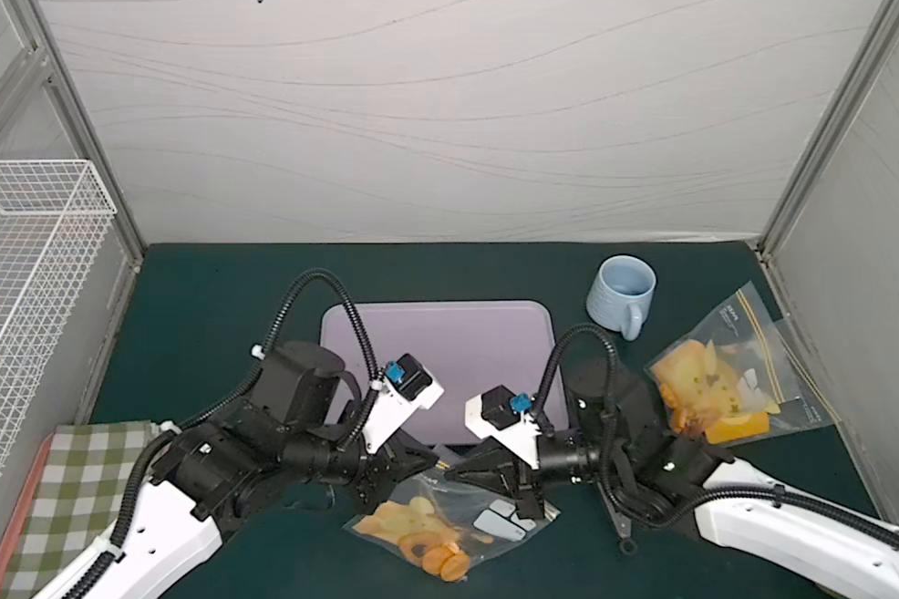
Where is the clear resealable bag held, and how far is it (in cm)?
(769, 387), 85.3 cm
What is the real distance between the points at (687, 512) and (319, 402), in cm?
33.1
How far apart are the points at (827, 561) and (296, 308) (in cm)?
45.3
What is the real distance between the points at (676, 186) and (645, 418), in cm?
65.0
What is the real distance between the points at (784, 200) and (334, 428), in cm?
96.5
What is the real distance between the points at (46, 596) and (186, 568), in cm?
9.0
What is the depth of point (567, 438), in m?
0.674
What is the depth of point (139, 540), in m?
0.472
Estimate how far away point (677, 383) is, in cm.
102.1
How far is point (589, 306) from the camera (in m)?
1.142
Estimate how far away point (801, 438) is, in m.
0.987
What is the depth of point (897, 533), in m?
0.485
